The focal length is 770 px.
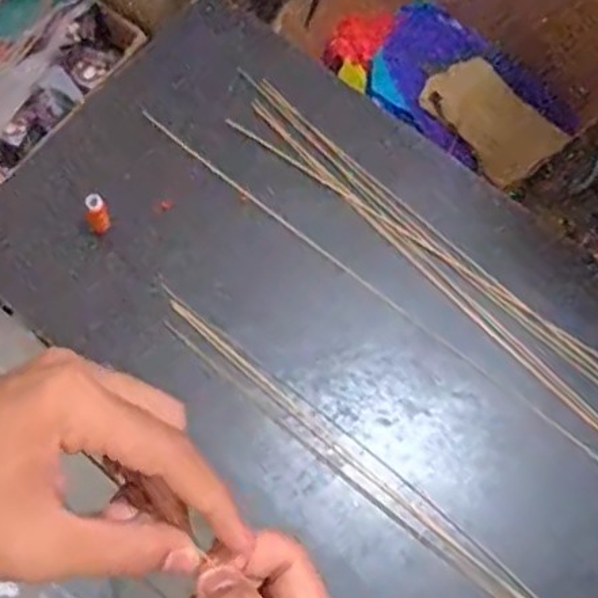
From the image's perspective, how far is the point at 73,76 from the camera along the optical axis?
3.616 ft

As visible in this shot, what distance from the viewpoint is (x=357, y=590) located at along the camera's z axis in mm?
657

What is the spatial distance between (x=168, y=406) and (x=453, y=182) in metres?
0.92

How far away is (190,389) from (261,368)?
6.7 cm

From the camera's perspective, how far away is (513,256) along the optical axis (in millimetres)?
1100

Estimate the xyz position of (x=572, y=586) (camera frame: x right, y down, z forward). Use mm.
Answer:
(218, 233, 683)

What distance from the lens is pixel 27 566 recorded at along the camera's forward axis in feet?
0.88

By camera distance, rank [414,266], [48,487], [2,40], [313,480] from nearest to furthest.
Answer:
[48,487] < [313,480] < [414,266] < [2,40]

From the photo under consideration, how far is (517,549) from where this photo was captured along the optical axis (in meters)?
0.69

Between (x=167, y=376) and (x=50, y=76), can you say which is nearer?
(x=167, y=376)

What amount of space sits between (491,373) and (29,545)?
0.53 metres

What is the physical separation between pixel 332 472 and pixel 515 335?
21.7 centimetres

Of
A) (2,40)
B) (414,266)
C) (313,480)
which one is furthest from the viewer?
(2,40)

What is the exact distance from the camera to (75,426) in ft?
0.87

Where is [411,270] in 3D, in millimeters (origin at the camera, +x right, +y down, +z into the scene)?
(104, -28, 762)

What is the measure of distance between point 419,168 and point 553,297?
261 millimetres

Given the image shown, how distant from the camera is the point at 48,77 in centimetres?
108.4

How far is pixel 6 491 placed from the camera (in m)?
0.26

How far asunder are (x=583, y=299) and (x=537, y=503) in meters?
0.37

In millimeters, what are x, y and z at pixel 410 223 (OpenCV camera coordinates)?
(106, -76, 784)

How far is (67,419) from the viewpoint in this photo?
0.865 ft

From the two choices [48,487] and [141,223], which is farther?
[141,223]

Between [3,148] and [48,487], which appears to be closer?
[48,487]
